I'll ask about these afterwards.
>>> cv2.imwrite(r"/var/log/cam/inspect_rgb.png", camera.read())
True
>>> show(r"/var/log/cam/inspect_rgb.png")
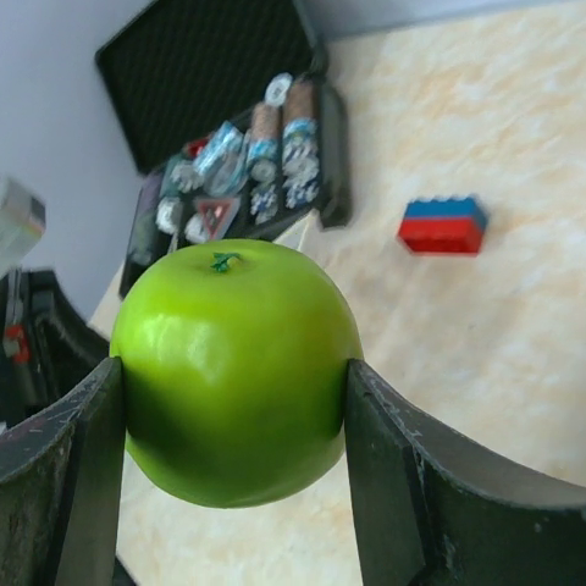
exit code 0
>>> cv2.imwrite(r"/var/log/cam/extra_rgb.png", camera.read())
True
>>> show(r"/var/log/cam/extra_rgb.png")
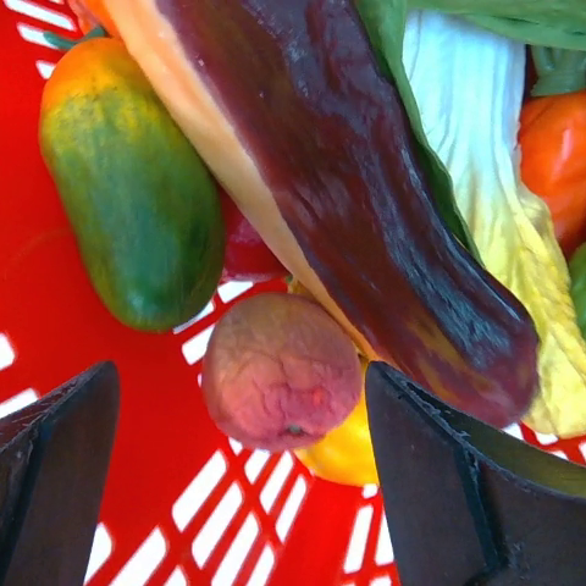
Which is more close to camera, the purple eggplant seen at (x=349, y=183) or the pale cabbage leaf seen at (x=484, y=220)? purple eggplant
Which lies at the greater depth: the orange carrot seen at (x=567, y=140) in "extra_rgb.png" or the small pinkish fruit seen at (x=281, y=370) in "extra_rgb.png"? orange carrot
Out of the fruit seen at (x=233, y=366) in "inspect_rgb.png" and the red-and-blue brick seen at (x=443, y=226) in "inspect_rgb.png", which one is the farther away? red-and-blue brick
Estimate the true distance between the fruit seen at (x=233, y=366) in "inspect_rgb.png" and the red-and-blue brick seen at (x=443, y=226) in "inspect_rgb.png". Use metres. 0.366
